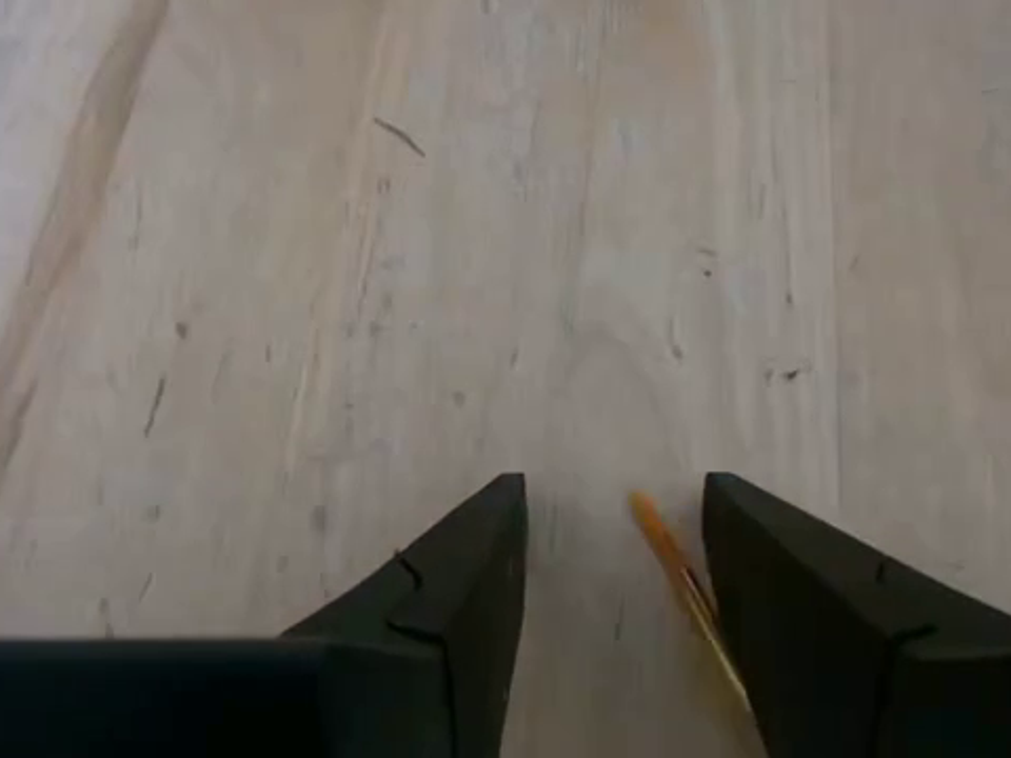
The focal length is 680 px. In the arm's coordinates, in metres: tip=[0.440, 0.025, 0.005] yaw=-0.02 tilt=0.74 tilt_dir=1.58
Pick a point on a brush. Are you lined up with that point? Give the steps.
Brush: pixel (681, 590)
Spot straight below the gripper: (611, 502)
Offset right in the picture ≈ 0.010 m
Offset up in the picture ≈ -0.014 m
Picture right, in the arm's axes = (cos(yaw), sin(yaw)) = (cos(-0.02), sin(-0.02)) = (1.000, -0.020)
Picture up, in the arm's axes = (-sin(yaw), cos(yaw)) = (0.020, 1.000)
Move = offset right * picture right + offset up * picture up = 0.010 * (1.000, -0.020) + (-0.014) * (0.020, 1.000) = (0.010, -0.014) m
New position = tip + move = (0.440, 0.025) + (0.010, -0.014) = (0.450, 0.011) m
Length of the move = sqrt(0.010^2 + (-0.014)^2) = 0.017 m
Lined up (within 0.02 m)? 0.017 < 0.02, so yes
